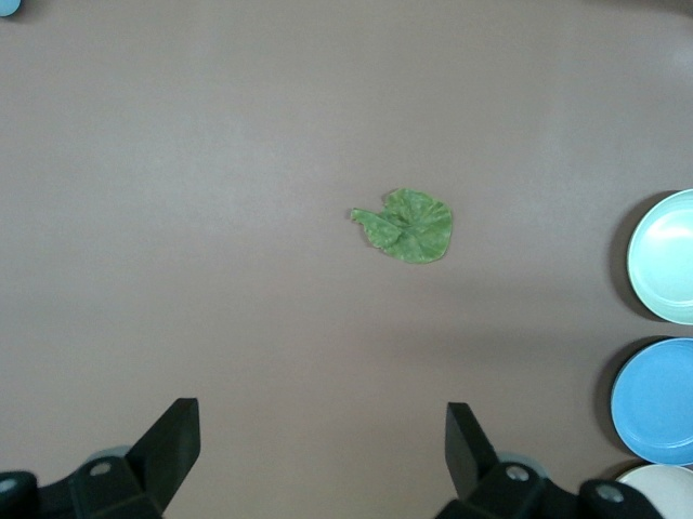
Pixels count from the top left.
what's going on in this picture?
a green leaf lies on a plain greyish surface, with mint, blue and white round dishes along the right edge and black gripper fingers at the bottom.

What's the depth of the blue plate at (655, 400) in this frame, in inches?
25.0 inches.

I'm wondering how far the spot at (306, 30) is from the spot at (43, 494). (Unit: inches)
~24.5 inches

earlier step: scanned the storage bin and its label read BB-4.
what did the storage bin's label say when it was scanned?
the storage bin's label said BB-4.

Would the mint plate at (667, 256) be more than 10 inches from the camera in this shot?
Yes.

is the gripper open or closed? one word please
open

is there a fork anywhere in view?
no, there's no fork in view.

